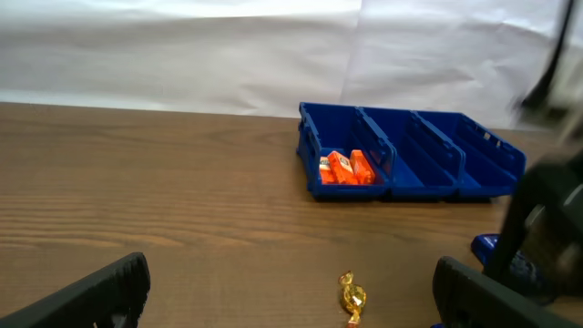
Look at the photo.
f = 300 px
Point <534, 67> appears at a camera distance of 64.0 centimeters.
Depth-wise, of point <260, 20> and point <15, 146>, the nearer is point <15, 146>.
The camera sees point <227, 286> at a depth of 27.1 centimeters.
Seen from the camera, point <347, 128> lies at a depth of 49.9 centimeters.
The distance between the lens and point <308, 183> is 40.3 centimeters.
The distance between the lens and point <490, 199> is 44.4 centimeters.
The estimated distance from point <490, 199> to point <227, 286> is 40.8 centimeters.
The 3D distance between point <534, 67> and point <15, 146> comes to 97.7 centimeters.
